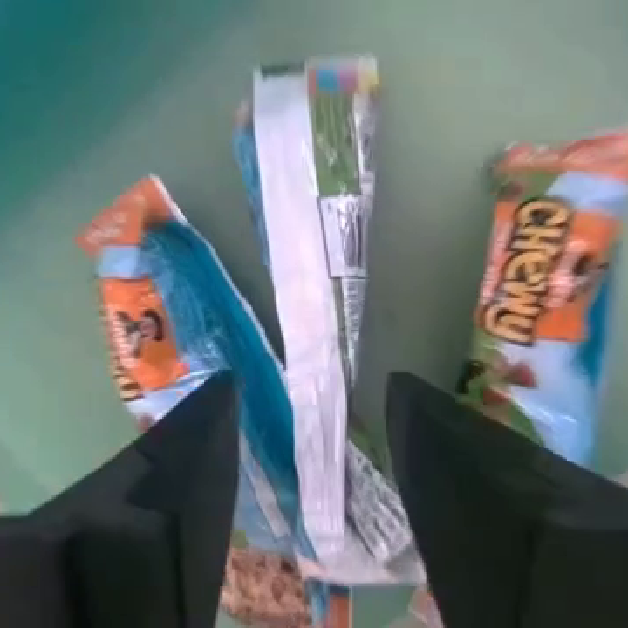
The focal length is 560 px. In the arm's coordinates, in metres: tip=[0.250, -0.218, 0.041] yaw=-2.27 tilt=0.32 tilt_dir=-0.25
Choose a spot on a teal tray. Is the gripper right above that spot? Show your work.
Teal tray: pixel (16, 262)
Going straight down, the gripper lands at: (314, 390)
Offset right in the picture ~ -0.095 m
Offset up in the picture ~ 0.029 m
Picture right, in the arm's axes = (cos(yaw), sin(yaw)) = (cos(-2.27), sin(-2.27)) = (-0.644, -0.765)
Picture up, in the arm's axes = (-sin(yaw), cos(yaw)) = (0.765, -0.644)
Move = offset right * picture right + offset up * picture up = -0.095 * (-0.644, -0.765) + 0.029 * (0.765, -0.644) = (0.083, 0.054) m
Target = tip + move = (0.250, -0.218) + (0.083, 0.054) = (0.333, -0.164) m
Length of the move = sqrt(0.083**2 + 0.054**2) = 0.099 m
Lined up (within 0.02 m)? 0.099 >= 0.02, so no
